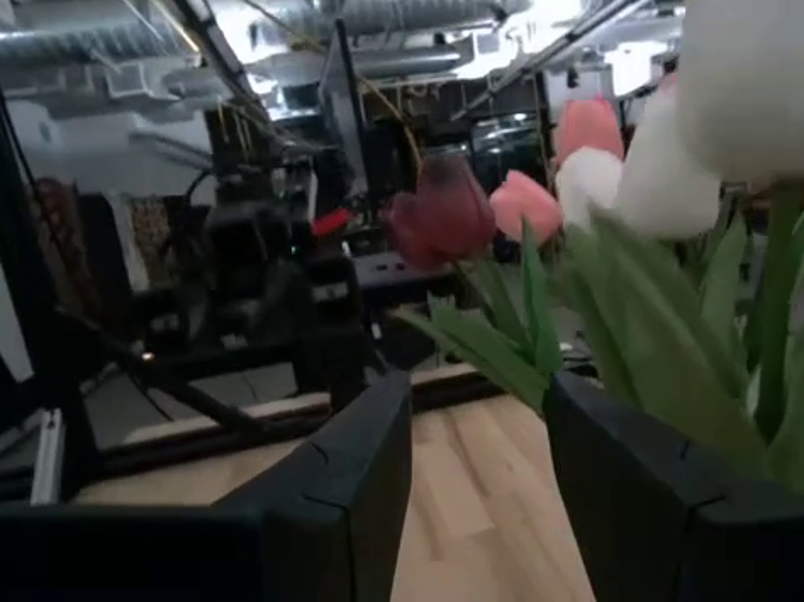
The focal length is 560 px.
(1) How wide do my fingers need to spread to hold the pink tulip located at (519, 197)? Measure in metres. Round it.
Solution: roughly 0.04 m
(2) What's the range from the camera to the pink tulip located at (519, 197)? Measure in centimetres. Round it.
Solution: roughly 33 cm
